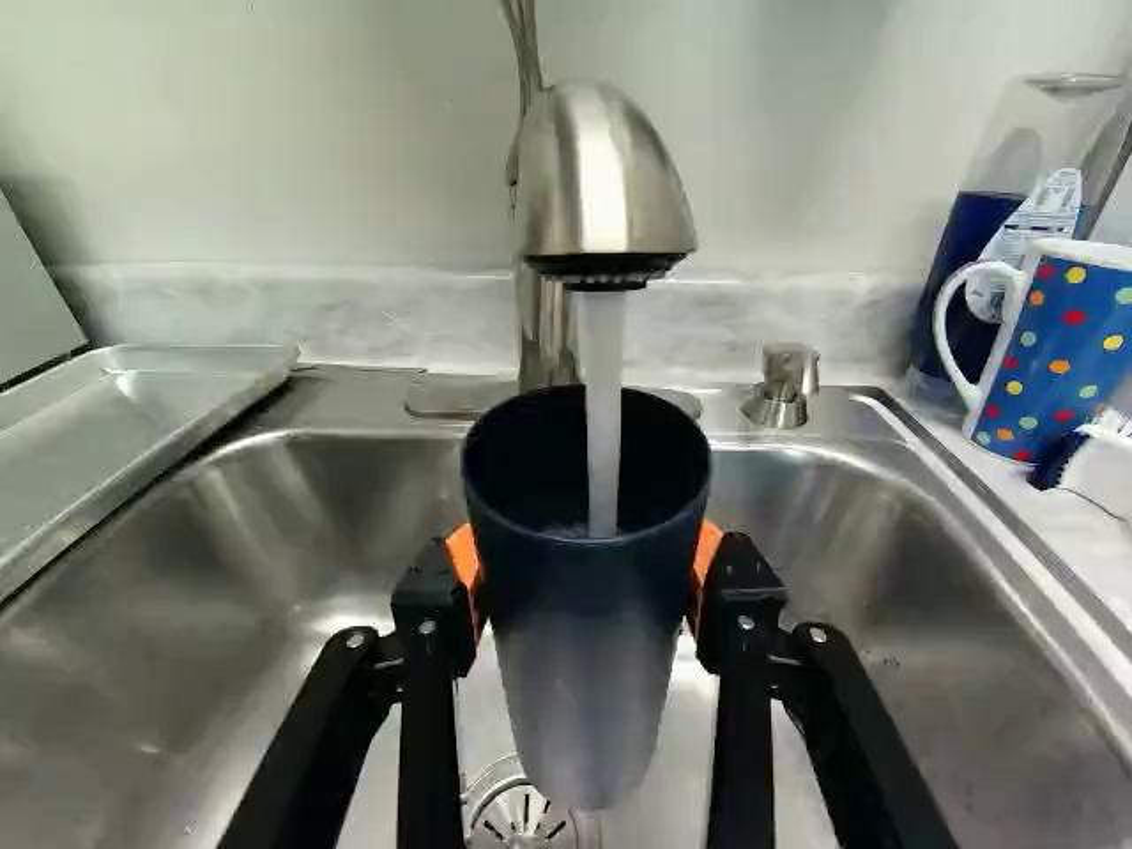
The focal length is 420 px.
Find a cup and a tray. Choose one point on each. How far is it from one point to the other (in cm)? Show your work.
Cup: at (1058, 361), depth ≈ 26.4 cm
Tray: at (92, 428), depth ≈ 40.5 cm
Gap in the image plane ≈ 79.1 cm
Depth gap = 40.5 - 26.4 = 14.1 cm
Straight-line distance = √(gap in the image plane² + depth gap²) = √(79.1² + 14.1²) = 80.3 cm
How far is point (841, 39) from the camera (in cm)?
30.7
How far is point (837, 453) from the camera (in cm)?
32.1
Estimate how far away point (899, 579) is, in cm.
29.0
